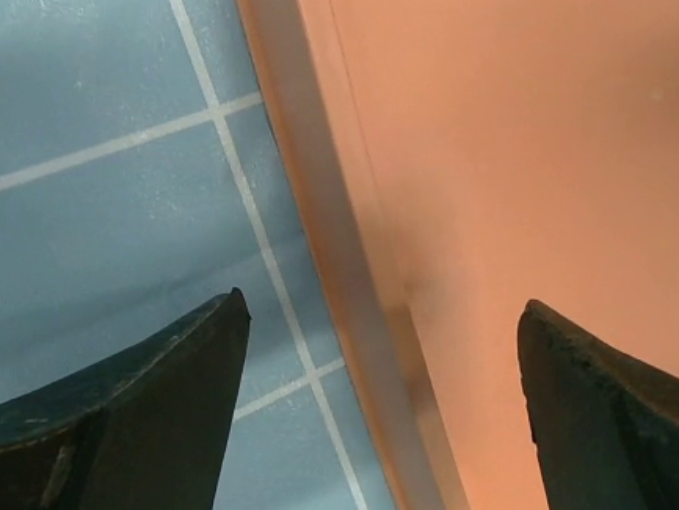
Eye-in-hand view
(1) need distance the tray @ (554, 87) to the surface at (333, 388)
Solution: 11.3 cm
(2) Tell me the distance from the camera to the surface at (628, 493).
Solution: 8.0 cm
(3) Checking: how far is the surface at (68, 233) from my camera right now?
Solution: 15.5 cm
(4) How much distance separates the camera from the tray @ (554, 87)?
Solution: 17.9 cm
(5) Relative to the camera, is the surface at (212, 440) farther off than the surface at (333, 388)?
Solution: Nope
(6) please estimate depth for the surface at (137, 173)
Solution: 15.7 cm
